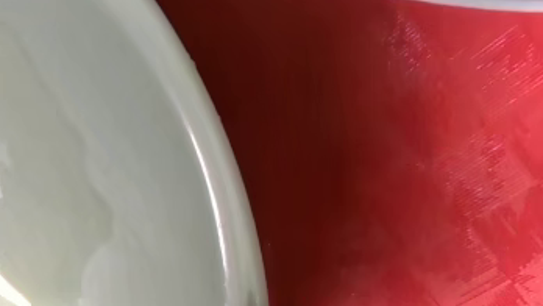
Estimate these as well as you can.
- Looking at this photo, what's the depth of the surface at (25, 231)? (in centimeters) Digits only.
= 11.0
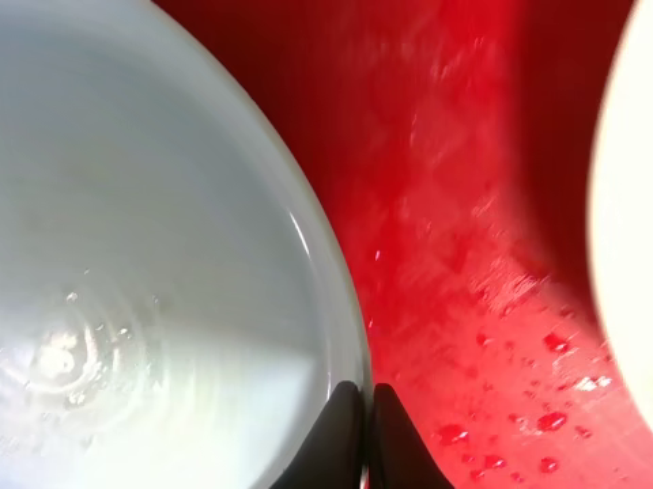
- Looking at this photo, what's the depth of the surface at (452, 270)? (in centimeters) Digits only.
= 10.5
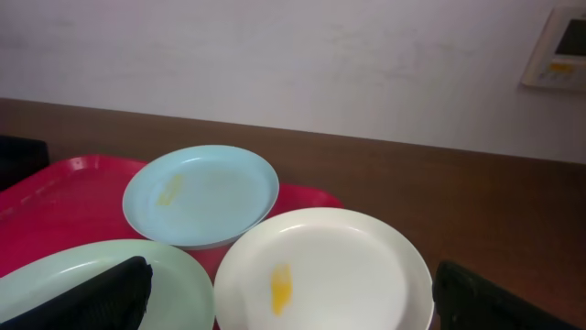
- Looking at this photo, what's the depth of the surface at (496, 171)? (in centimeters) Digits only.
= 53.0
